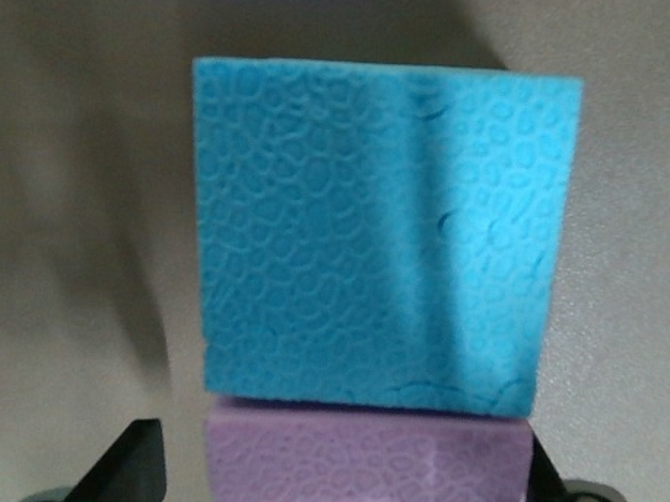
(1) What is the distance between the camera and the pink block seen at 365,493? I need it in cm.
Solution: 10.8cm.
(2) What is the distance between the camera and the light blue block seen at 387,245? I need it in cm.
Solution: 9.4cm.
(3) What is the distance between the camera and the point at 399,413? I need it in cm.
Solution: 10.4cm.
